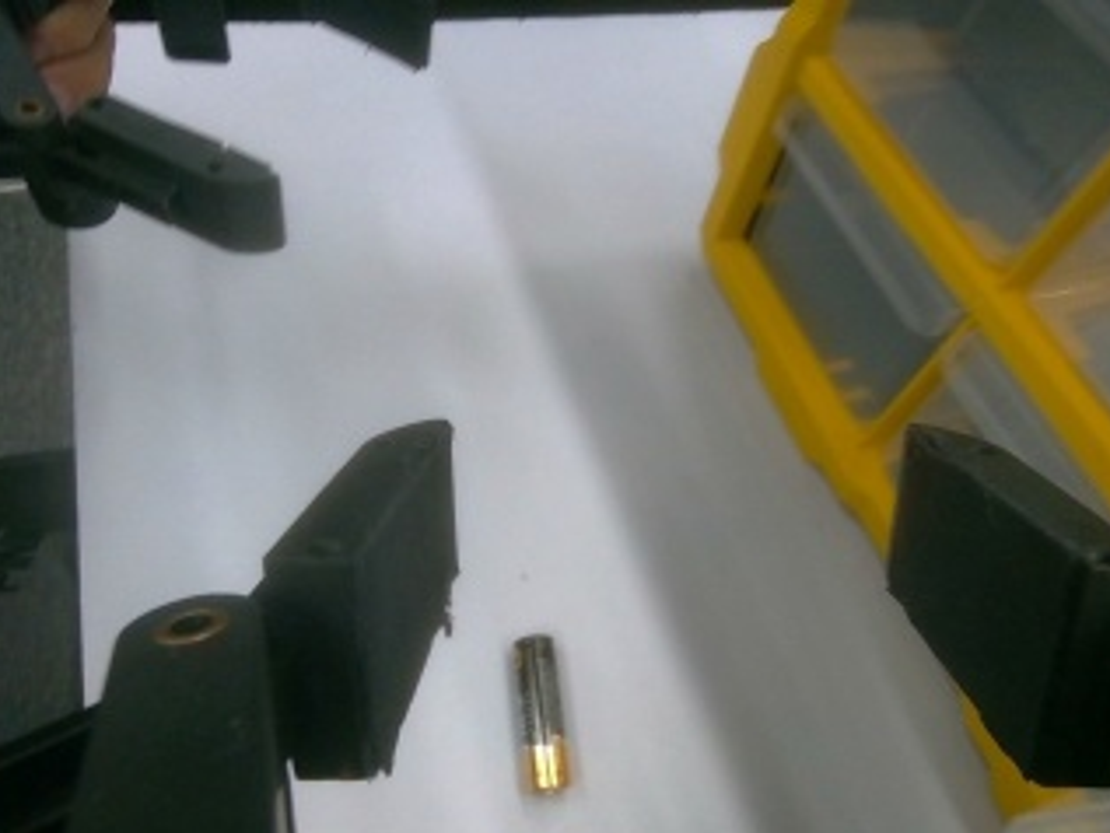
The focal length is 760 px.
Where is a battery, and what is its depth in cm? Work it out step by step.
Pixel: (537, 670)
Edges: (535, 635), (549, 792)
Size in the image = sqrt((549 - 535)**2 + (792 - 635)**2) = 158 px
Actual size ~ 4.8 cm
Depth = focal length * actual size / size in the image = 760 * 4.8 / 158 = 23.1 cm
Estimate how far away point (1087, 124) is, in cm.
20.2
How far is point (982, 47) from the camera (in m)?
0.227
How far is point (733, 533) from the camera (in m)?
0.305
